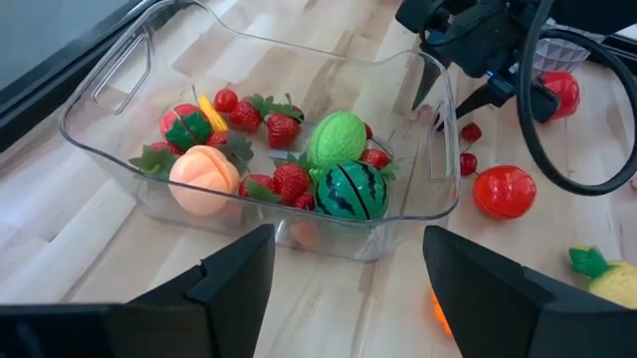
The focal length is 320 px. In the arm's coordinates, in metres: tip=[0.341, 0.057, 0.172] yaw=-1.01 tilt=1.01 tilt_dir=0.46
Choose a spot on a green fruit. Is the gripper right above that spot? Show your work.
Green fruit: at (339, 135)
Where the gripper would land: (301, 341)
Error right in the picture ≈ 0.024 m
Error up in the picture ≈ 0.163 m
Picture right, in the arm's axes = (cos(yaw), sin(yaw)) = (cos(-1.01), sin(-1.01)) = (0.532, -0.847)
Picture up, in the arm's axes = (-sin(yaw), cos(yaw)) = (0.847, 0.532)
Move = error right · picture right + error up · picture up = 0.024 · (0.532, -0.847) + 0.163 · (0.847, 0.532) = (0.151, 0.066) m
Goal = tip + move = (0.341, 0.057) + (0.151, 0.066) = (0.492, 0.123) m
Distance to move = √(0.151² + 0.066²) = 0.165 m
Lined up (within 0.02 m)? 0.165 ≥ 0.02, so no
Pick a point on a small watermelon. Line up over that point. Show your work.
Small watermelon: at (350, 195)
Where the gripper would land: (301, 341)
Error right in the picture ≈ 0.028 m
Error up in the picture ≈ 0.090 m
Picture right, in the arm's axes = (cos(yaw), sin(yaw)) = (cos(-1.01), sin(-1.01)) = (0.532, -0.847)
Picture up, in the arm's axes = (-sin(yaw), cos(yaw)) = (0.847, 0.532)
Move = error right · picture right + error up · picture up = 0.028 · (0.532, -0.847) + 0.090 · (0.847, 0.532) = (0.091, 0.024) m
Goal = tip + move = (0.341, 0.057) + (0.091, 0.024) = (0.432, 0.081) m
Distance to move = √(0.091² + 0.024²) = 0.094 m
Lined up before the move (within 0.02 m)? 0.094 ≥ 0.02, so no
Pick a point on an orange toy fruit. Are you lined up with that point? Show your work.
Orange toy fruit: at (505, 189)
Where the gripper would land: (301, 341)
Error right in the picture ≈ 0.182 m
Error up in the picture ≈ 0.124 m
Picture right, in the arm's axes = (cos(yaw), sin(yaw)) = (cos(-1.01), sin(-1.01)) = (0.532, -0.847)
Picture up, in the arm's axes = (-sin(yaw), cos(yaw)) = (0.847, 0.532)
Move = error right · picture right + error up · picture up = 0.182 · (0.532, -0.847) + 0.124 · (0.847, 0.532) = (0.202, -0.088) m
Goal = tip + move = (0.341, 0.057) + (0.202, -0.088) = (0.543, -0.031) m
Distance to move = √(0.202² + (-0.088)²) = 0.220 m
Lined up (within 0.02 m)? 0.220 ≥ 0.02, so no
